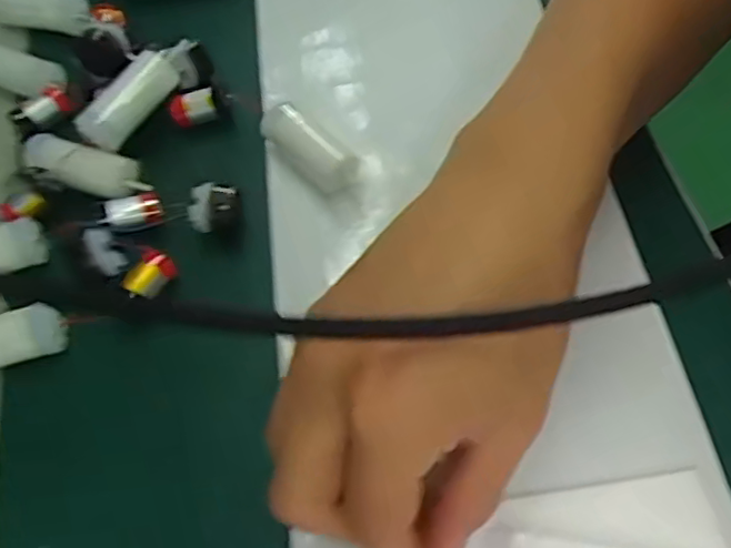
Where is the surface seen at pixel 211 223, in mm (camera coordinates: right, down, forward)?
(-66, -22, 296)

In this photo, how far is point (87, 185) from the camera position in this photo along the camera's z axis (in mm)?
313

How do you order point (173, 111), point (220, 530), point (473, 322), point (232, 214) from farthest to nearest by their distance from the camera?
1. point (173, 111)
2. point (232, 214)
3. point (220, 530)
4. point (473, 322)

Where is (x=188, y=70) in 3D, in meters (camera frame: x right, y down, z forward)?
(-0.089, -0.102, 0.344)

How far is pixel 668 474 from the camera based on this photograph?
239 millimetres

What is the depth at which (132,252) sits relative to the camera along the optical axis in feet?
0.959

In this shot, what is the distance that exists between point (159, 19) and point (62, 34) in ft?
0.185

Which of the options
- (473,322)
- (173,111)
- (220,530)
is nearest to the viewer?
(473,322)

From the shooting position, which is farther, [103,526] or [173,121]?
[173,121]

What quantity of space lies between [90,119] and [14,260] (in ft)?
0.230

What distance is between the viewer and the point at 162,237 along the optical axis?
11.60 inches

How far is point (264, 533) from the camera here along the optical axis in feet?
0.742

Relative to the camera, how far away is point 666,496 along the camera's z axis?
0.770 ft

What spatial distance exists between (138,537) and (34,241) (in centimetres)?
13.9

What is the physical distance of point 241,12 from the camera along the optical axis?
1.354 ft

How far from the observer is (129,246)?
29.2cm

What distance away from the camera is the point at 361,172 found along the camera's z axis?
30.6 cm

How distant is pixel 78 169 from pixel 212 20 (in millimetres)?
152

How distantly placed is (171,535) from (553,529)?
0.128m

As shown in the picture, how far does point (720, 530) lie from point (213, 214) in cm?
22.2

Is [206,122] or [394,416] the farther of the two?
[206,122]

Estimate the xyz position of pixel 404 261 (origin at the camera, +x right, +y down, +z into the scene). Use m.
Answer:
(0.011, -0.004, 0.197)
